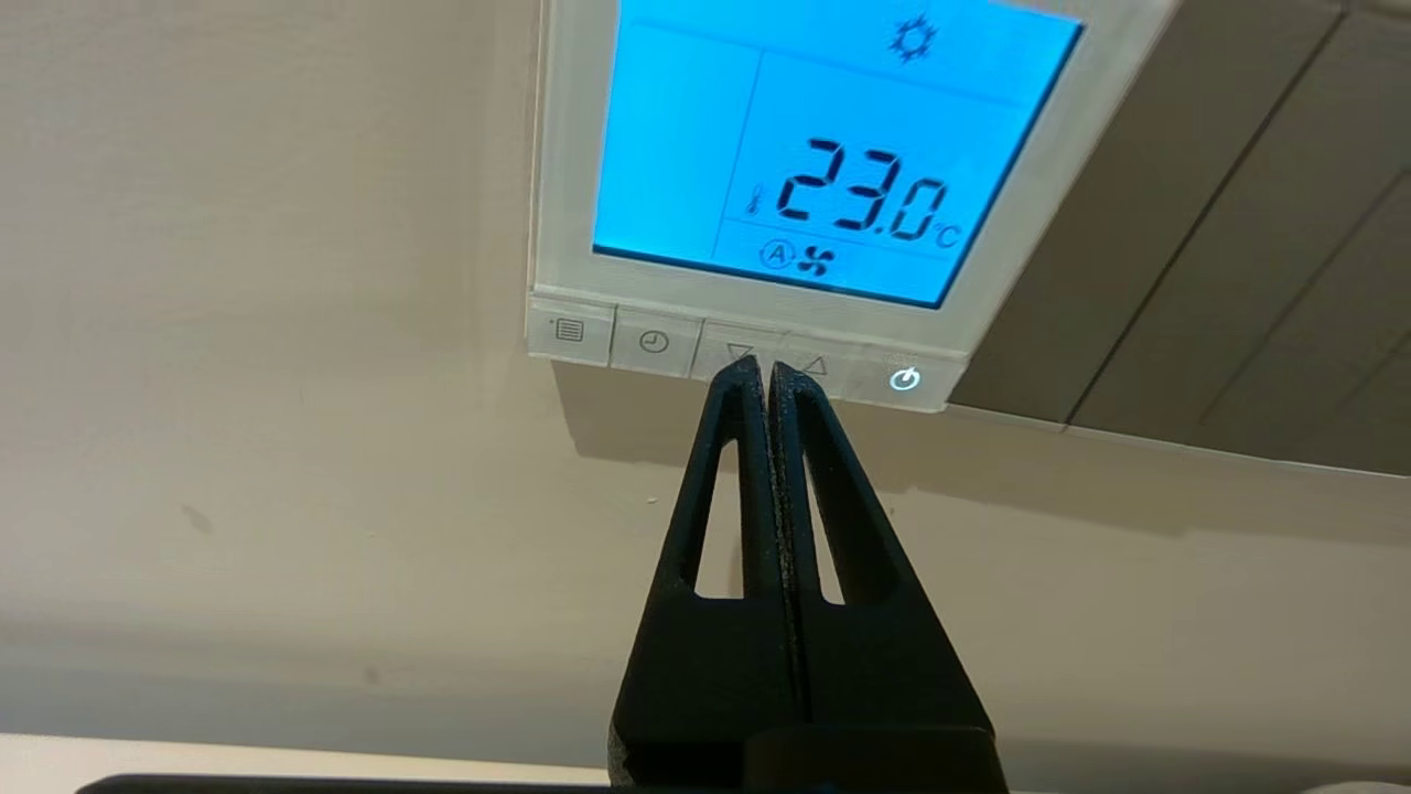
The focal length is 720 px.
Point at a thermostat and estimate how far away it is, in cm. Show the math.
Position in the image: (810, 156)
Endpoints: (535, 205), (1058, 205)
Size in pixels = 1058 - 535 = 523 px
Physical size ≈ 8.6 cm
Distance = focal length × physical size / size in pixels = 720 × 8.6 / 523 = 11.8 cm
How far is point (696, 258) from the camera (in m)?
0.124
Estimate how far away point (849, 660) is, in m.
0.074
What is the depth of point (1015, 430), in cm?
17.7
